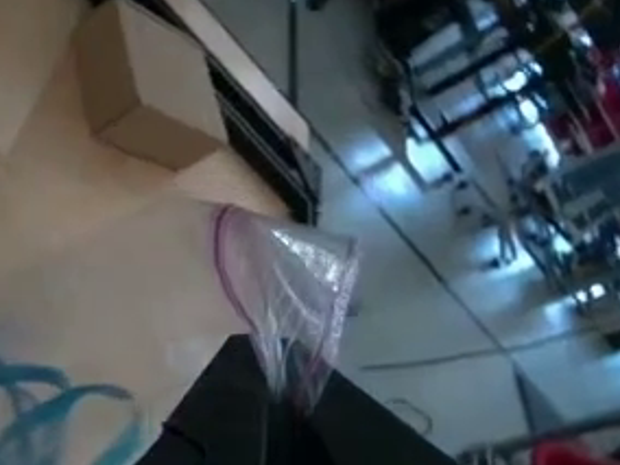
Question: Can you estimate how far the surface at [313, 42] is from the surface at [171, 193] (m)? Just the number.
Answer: 3.35

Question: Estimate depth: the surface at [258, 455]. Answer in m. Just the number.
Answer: 0.07

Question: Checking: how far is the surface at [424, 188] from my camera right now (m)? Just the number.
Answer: 4.13

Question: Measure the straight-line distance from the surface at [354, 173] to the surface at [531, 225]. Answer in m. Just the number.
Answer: 1.62

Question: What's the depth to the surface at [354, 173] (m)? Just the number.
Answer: 3.40

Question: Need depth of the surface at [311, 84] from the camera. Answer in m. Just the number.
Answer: 3.48

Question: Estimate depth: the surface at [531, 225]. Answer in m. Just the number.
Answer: 4.56

